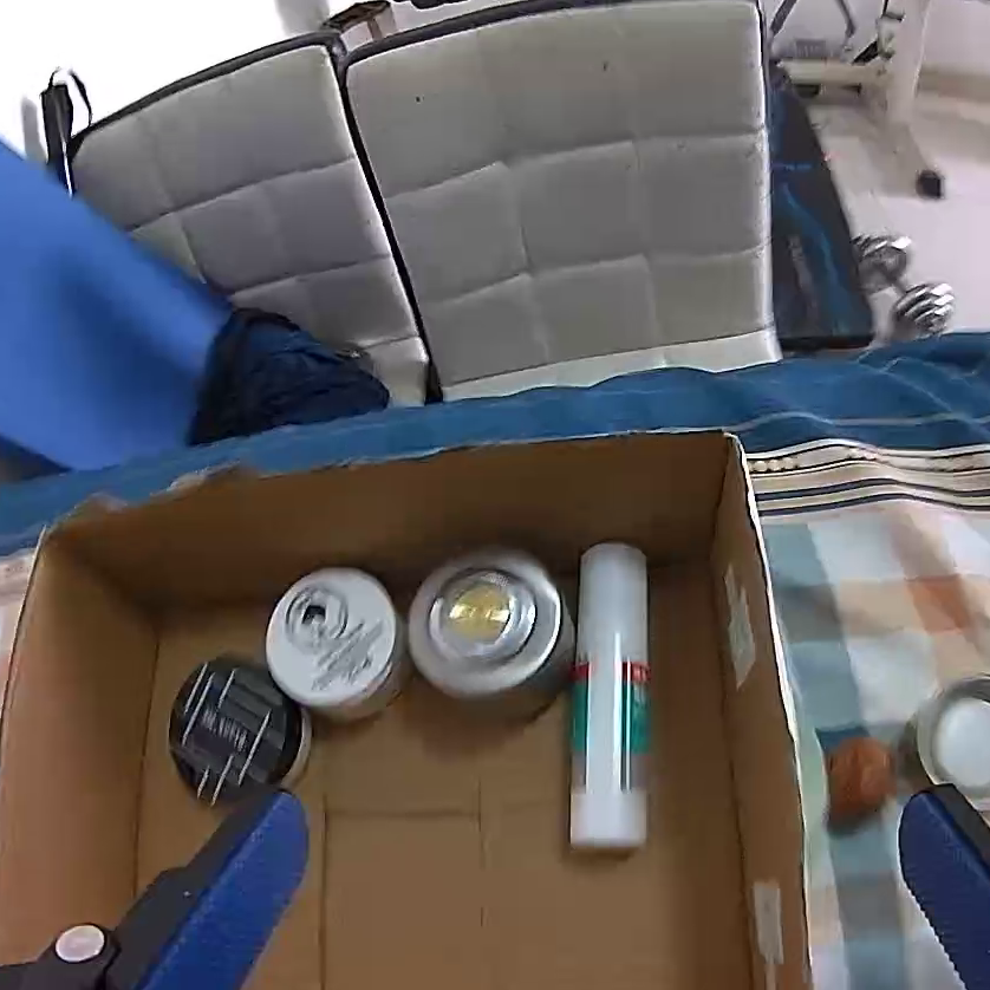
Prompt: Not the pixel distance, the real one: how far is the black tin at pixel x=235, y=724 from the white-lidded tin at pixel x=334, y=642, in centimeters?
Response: I'd say 6.8 cm.

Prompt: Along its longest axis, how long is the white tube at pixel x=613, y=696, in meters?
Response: Roughly 0.139 m.

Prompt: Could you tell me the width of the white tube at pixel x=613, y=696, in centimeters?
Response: Approximately 3.1 cm.

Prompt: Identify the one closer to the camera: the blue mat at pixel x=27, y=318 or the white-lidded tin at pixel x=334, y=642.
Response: Should be the white-lidded tin.

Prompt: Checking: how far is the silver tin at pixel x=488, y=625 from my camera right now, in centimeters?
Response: About 30.1 cm.

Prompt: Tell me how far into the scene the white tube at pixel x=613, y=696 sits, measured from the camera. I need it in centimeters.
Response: 30.9 cm.

